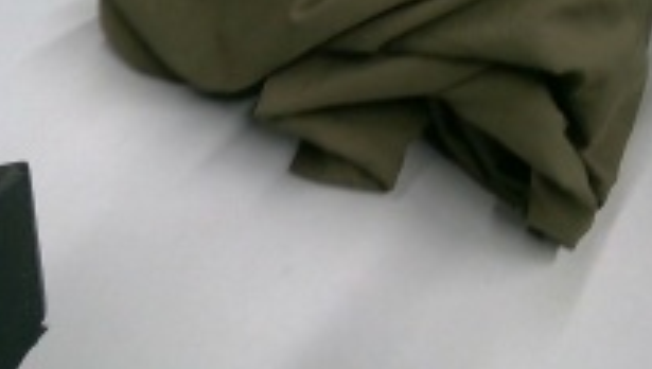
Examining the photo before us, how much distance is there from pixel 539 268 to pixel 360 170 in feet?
0.246

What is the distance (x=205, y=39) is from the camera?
24.0 centimetres

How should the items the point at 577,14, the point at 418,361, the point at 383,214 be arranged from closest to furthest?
the point at 577,14 → the point at 418,361 → the point at 383,214

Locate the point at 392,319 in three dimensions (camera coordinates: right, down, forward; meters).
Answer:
(0.022, 0.045, 0.233)

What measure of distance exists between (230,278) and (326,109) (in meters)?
0.065

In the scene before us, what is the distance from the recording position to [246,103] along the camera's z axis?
28.1 centimetres

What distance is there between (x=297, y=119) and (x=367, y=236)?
0.170 ft

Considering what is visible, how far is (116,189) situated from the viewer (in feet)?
0.802

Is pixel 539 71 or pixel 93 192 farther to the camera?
pixel 93 192

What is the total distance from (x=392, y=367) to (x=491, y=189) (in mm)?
87

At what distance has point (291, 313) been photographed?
22.8cm

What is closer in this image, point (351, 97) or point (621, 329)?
point (351, 97)

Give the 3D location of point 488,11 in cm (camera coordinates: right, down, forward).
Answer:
(4.8, -5.2, 20.5)

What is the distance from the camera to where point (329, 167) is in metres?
0.265

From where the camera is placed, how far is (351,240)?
9.84 inches

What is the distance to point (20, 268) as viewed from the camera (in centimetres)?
8.3

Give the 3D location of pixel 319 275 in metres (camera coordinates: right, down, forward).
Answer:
(-0.002, 0.031, 0.238)

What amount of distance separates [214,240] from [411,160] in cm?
8.8

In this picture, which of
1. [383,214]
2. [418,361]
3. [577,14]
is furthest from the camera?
[383,214]

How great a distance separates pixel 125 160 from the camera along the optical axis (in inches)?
9.97

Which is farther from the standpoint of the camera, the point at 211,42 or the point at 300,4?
the point at 211,42

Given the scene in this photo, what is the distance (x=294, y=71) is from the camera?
22.6 centimetres

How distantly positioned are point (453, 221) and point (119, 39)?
151 millimetres
